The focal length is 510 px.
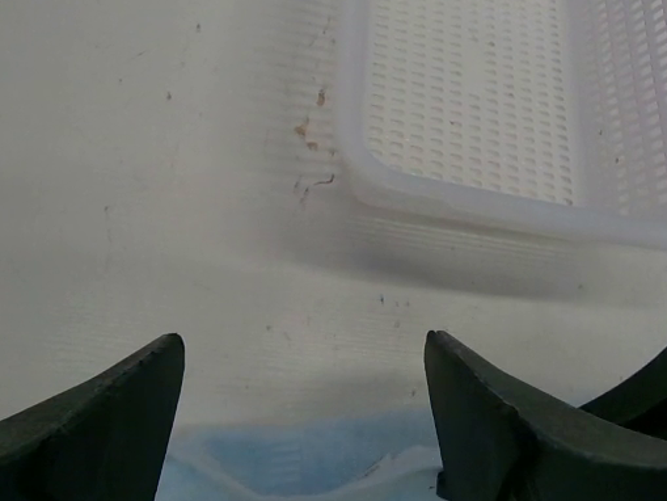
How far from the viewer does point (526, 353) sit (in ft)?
1.16

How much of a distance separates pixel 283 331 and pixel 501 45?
0.30 meters

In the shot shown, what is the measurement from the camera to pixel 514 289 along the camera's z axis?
0.36 meters

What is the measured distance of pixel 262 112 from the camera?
359mm

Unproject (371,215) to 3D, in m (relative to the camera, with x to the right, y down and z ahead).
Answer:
(0.026, -0.024, 0.355)

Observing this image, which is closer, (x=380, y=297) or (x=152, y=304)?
(x=152, y=304)

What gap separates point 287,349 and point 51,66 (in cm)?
24.0

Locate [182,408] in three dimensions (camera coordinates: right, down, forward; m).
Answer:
(-0.086, 0.090, 0.290)

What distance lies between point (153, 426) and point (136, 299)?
0.639 feet

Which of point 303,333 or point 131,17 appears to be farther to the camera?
point 131,17

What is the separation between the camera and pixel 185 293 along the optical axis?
30.9 cm

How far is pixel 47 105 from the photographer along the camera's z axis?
32.3 centimetres

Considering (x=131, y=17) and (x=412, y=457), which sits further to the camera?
(x=131, y=17)

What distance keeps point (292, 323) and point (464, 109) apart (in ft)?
0.71

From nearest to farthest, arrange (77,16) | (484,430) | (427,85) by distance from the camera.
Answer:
(484,430)
(77,16)
(427,85)

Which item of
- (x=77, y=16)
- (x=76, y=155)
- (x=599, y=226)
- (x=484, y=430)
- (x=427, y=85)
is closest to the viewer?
(x=484, y=430)

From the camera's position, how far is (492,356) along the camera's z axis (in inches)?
13.60

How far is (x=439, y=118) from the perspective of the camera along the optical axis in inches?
15.36

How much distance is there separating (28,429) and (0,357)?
0.24 metres

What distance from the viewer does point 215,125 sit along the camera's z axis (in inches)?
13.65

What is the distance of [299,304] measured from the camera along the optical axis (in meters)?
0.32

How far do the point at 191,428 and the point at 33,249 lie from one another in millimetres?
139

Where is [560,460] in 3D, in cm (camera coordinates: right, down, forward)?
(3.0, 2.7, 6.6)
